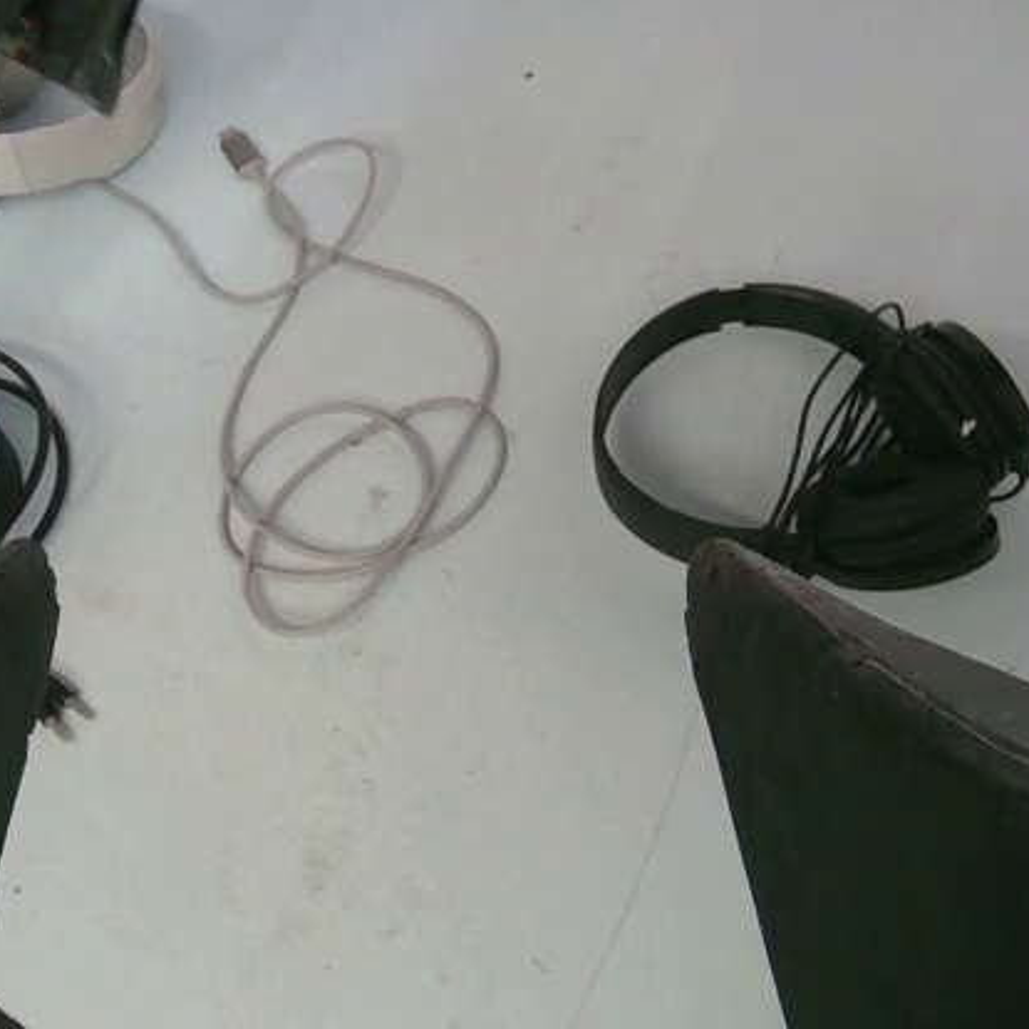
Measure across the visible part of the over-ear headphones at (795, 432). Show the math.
Physical size ~ 17.5 cm
Opposite edges: (599, 399), (1027, 471)
Size in pixels = sqrt((1027 - 599)**2 + (471 - 399)**2) = 434 px
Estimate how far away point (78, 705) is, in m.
0.491
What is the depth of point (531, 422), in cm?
51.8
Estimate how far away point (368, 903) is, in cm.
41.6
